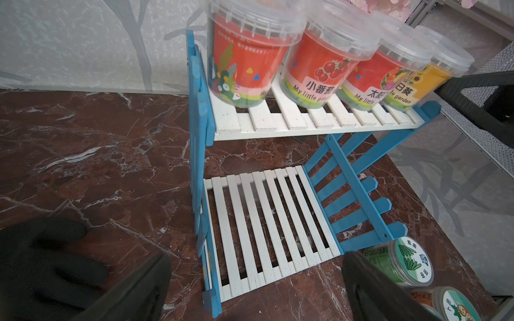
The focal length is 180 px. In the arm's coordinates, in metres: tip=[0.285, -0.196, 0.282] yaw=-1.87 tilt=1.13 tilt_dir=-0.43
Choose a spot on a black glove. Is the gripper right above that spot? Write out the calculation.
Black glove: pixel (42, 263)
Where the gripper would land: (211, 290)
Offset right in the picture ≈ -0.237 m
Offset up in the picture ≈ 0.024 m
Picture right, in the arm's axes = (cos(yaw), sin(yaw)) = (cos(-1.87), sin(-1.87)) = (-0.295, -0.956)
Picture up, in the arm's axes = (-sin(yaw), cos(yaw)) = (0.956, -0.295)
Move = offset right × picture right + offset up × picture up = -0.237 × (-0.295, -0.956) + 0.024 × (0.956, -0.295) = (0.093, 0.219) m
Goal = tip + move = (0.285, -0.196) + (0.093, 0.219) = (0.378, 0.023) m
Length of the move = √(0.093² + 0.219²) = 0.238 m
Lined up (within 0.02 m)? 0.238 ≥ 0.02, so no
